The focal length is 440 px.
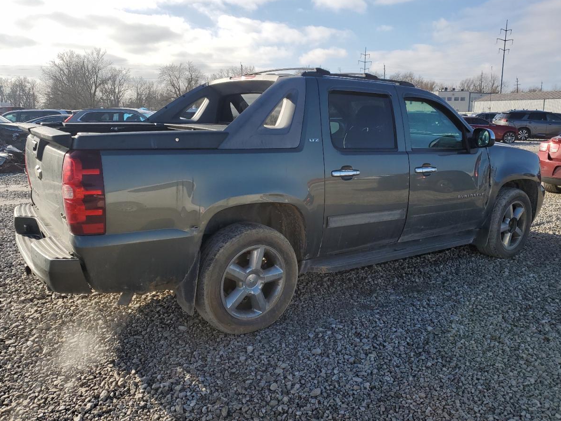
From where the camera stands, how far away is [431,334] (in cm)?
338

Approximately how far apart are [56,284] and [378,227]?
2.55 meters

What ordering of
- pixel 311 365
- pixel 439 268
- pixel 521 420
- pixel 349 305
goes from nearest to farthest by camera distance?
pixel 521 420, pixel 311 365, pixel 349 305, pixel 439 268

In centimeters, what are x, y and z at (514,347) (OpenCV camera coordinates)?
(168, 99, 320)

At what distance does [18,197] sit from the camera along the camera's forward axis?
27.9 feet

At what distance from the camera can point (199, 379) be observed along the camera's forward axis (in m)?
2.79

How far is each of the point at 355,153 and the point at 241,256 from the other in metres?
1.27

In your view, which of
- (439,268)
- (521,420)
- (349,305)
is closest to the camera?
(521,420)

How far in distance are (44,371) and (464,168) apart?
4.01 metres

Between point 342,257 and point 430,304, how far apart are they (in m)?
0.88

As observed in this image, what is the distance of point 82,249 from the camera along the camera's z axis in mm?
2620

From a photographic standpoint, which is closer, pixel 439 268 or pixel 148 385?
pixel 148 385

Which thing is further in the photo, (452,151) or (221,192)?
(452,151)

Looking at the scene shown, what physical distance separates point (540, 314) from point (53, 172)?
155 inches

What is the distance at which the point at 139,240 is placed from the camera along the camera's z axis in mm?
2739

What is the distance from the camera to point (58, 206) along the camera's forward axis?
2.88m

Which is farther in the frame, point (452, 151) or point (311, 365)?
point (452, 151)

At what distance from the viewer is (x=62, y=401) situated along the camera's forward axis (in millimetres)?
2563

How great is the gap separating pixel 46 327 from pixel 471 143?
166 inches

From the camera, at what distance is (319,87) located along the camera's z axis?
356cm

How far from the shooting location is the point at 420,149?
4146mm

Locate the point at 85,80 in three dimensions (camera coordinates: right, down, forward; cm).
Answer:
(-2663, -1773, 5987)

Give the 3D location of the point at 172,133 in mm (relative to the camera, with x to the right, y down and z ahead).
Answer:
(-689, -492, 2822)
